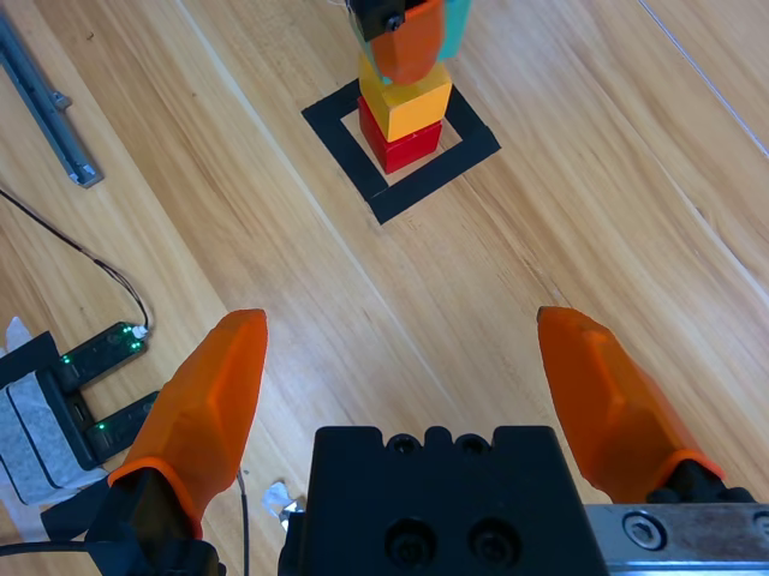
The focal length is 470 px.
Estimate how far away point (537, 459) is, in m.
0.077
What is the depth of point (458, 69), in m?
0.340
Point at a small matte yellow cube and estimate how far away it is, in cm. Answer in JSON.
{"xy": [404, 111], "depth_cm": 26.0}
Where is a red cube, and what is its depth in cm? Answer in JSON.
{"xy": [393, 155], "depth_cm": 30.6}
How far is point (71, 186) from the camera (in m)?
0.329
